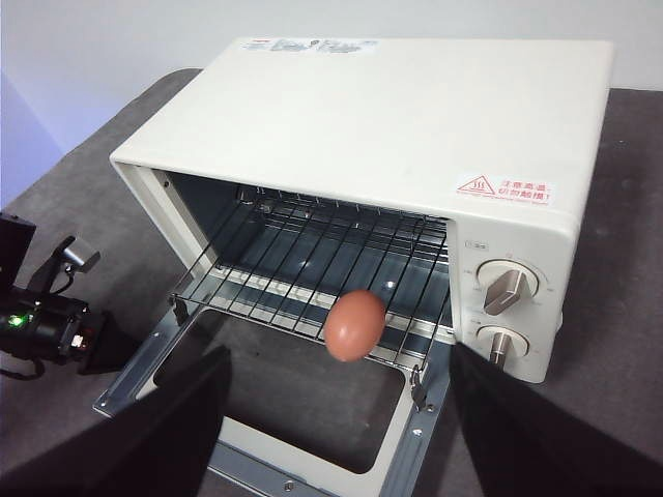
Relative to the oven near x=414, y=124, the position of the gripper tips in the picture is lower.
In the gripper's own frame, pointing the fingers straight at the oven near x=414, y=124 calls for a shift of 5.3cm right and 3.3cm up.
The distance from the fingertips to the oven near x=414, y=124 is 24.7cm.
